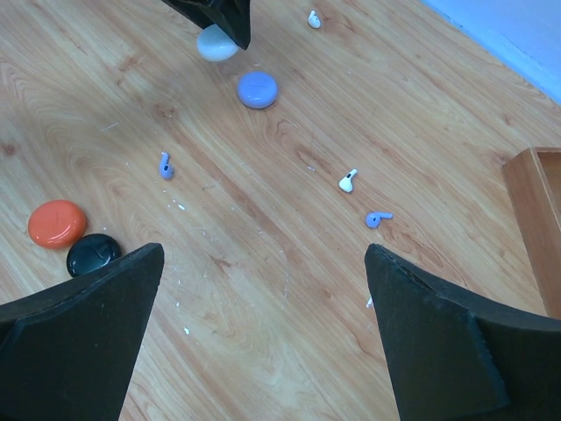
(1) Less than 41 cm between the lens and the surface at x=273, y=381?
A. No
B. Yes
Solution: B.
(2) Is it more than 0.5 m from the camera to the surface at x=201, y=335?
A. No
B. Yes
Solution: A.
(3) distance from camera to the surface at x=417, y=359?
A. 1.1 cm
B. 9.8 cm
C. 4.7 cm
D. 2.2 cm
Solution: B.
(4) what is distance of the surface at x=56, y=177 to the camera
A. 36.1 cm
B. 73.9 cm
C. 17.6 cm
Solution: A.
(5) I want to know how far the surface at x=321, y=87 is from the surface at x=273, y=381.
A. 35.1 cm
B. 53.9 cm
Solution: A.
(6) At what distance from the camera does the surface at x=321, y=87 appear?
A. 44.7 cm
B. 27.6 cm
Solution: A.
